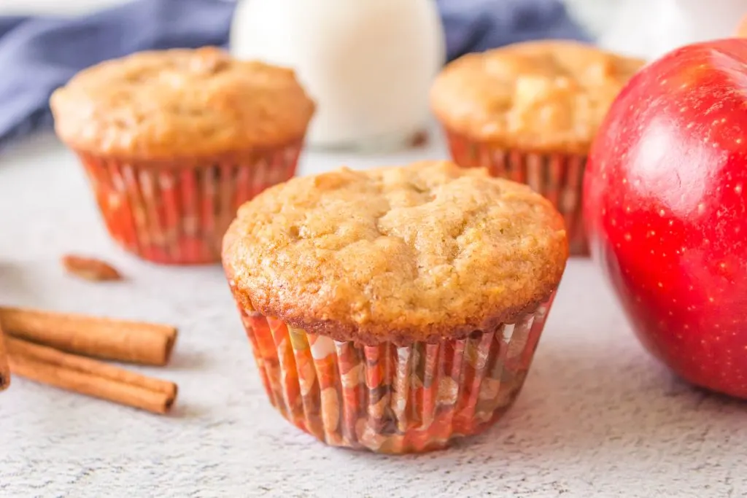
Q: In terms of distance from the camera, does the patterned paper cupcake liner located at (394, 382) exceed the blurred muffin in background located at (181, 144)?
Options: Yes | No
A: No
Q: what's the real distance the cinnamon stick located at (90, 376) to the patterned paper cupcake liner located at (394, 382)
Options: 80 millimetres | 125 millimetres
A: 80 millimetres
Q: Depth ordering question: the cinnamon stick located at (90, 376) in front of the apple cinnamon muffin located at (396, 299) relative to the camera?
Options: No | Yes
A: No
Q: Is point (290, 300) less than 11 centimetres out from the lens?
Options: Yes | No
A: No
